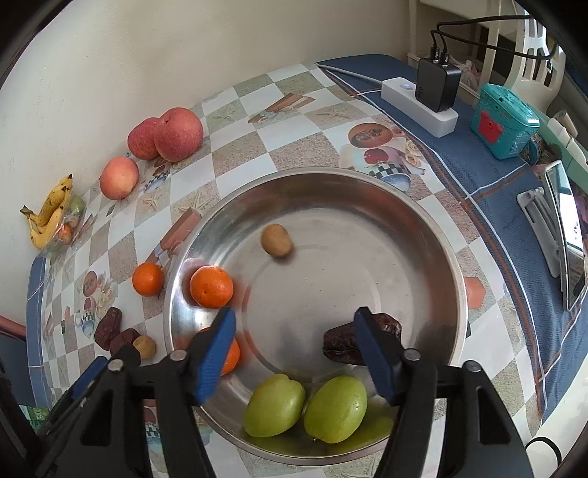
| pixel column 207, row 186 distance to camera (millimetres) | 232 |
| depth to pixel column 460, row 152 (millimetres) | 194 |
| point-to-point distance pixel column 176, row 159–pixel column 460, row 152 (millimetres) | 372 |
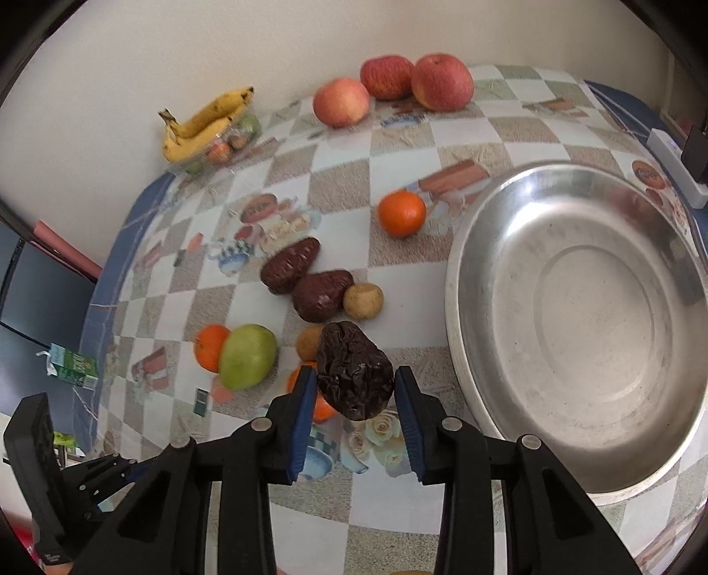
| pixel column 313, row 169 distance to camera (millimetres) | 263 |
| depth to pixel column 233, row 129 (millimetres) | 324 |
| point-to-point distance pixel column 563, row 291–pixel column 510, row 485 (millimetres) | 143 |
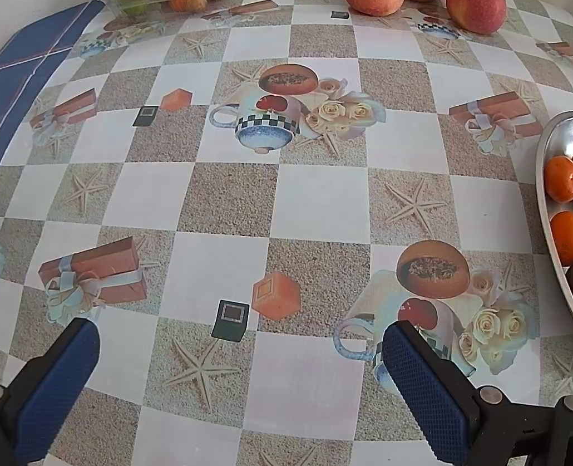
| pixel column 176, row 224 distance to camera (millimetres) | 232 |
| depth to pixel column 270, row 13 (millimetres) | 332 |
| point-to-point distance pixel column 389, row 302–pixel column 355, row 47 (millimetres) | 237 |
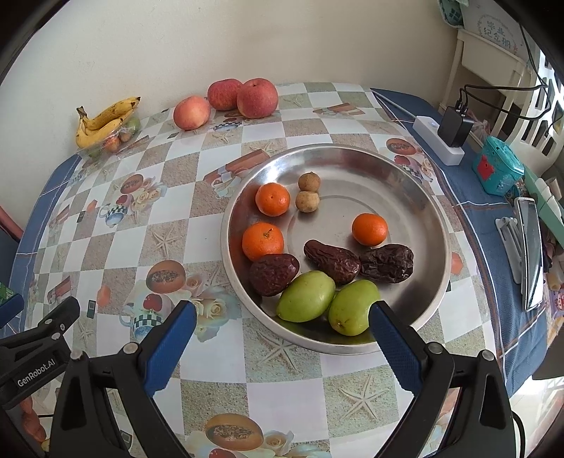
| pixel column 233, row 164 distance to camera (millimetres) | 277 |
| depth to pixel column 445, row 294 (millimetres) | 176 |
| point-to-point distance pixel column 168, row 255–pixel column 445, row 294 (millimetres) | 309 |
